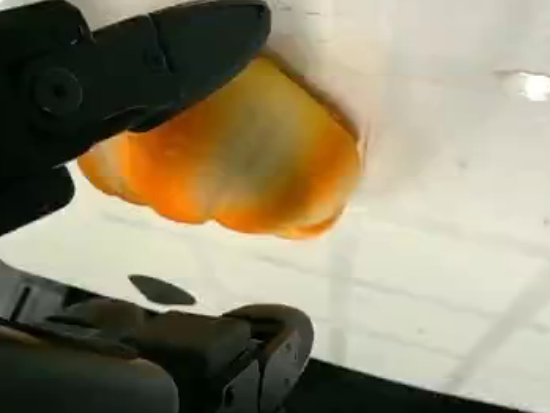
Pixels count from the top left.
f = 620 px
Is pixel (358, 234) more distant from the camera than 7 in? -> yes
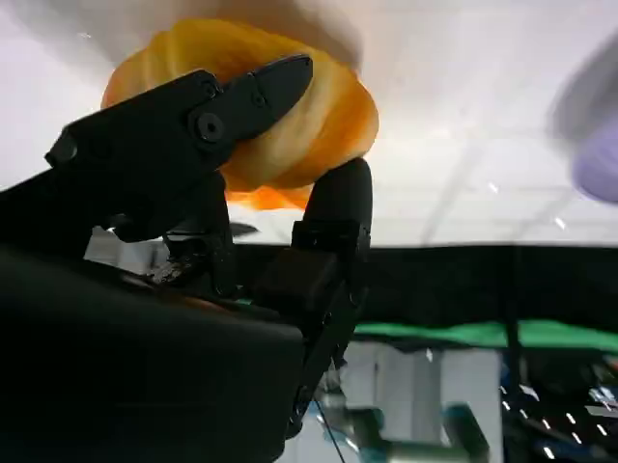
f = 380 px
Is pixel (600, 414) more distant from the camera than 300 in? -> no
